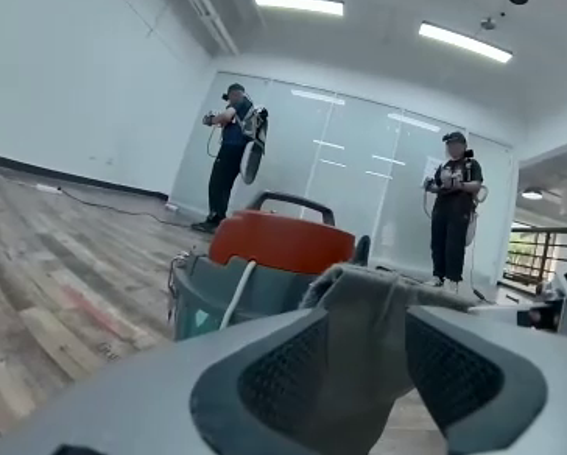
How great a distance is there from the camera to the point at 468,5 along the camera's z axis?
162.9 centimetres

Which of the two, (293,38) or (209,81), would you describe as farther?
(209,81)

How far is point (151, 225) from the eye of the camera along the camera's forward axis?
2.063m

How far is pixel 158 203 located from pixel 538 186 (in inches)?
315.39

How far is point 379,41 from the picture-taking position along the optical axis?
9.980 ft

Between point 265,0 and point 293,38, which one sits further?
point 293,38

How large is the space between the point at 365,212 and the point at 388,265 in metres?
0.858

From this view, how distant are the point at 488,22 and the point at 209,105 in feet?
14.049

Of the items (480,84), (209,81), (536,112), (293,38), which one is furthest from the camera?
(209,81)

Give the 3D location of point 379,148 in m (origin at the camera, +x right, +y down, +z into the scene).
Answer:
(1.374, -1.167, 3.131)

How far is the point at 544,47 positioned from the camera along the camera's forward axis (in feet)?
4.358

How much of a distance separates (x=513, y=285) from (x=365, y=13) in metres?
4.952

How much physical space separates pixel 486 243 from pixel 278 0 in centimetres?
465.1

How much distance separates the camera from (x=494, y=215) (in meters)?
2.666

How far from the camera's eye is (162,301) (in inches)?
34.60

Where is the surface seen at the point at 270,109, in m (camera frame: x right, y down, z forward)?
(-0.295, -1.864, 3.594)

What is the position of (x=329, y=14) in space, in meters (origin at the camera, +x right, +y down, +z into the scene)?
(0.492, -3.481, 2.922)

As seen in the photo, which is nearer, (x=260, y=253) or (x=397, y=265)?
(x=260, y=253)

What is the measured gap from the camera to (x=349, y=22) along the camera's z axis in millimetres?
2925

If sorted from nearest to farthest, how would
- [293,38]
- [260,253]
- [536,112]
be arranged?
[260,253] → [536,112] → [293,38]

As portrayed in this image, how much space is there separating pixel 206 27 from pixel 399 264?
199.75 inches

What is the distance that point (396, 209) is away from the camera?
3.102 metres

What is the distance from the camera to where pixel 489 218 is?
2.692 m
